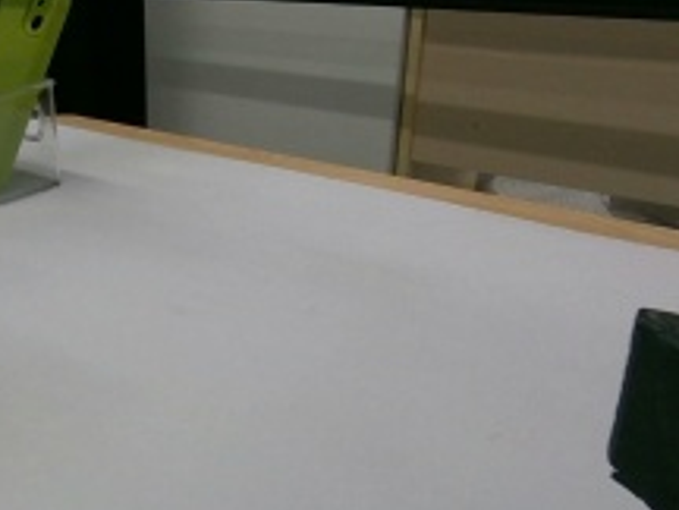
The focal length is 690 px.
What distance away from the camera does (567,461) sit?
0.797 feet

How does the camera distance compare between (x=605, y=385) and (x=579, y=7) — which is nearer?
(x=605, y=385)

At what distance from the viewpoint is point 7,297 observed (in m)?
0.319

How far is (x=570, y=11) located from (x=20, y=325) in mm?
998

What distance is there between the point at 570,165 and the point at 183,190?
117.4 cm

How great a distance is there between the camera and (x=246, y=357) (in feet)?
0.939

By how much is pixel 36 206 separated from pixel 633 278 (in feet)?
1.182

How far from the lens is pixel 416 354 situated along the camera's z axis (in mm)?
299

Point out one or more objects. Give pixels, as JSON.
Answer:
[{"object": "green phone case", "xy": [1, 86]}]

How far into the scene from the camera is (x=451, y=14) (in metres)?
1.485

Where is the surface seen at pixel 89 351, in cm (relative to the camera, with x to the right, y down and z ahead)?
(-10.8, 4.1, 28.1)

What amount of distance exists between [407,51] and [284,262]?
49.41 inches

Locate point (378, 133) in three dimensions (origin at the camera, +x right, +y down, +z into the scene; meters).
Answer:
(0.082, -0.275, 1.616)

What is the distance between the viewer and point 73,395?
25.1 centimetres

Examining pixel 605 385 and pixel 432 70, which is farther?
pixel 432 70

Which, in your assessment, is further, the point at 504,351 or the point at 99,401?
the point at 504,351

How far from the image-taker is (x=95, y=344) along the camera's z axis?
0.285m

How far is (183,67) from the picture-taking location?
1796mm
